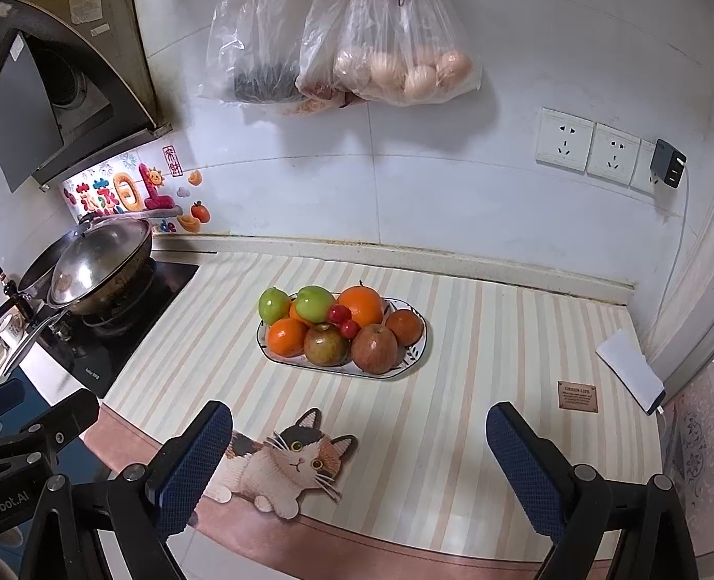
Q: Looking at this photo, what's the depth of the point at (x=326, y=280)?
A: 63.1 cm
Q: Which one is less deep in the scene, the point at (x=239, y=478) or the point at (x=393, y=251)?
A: the point at (x=239, y=478)
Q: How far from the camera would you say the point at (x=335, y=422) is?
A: 41.1 cm
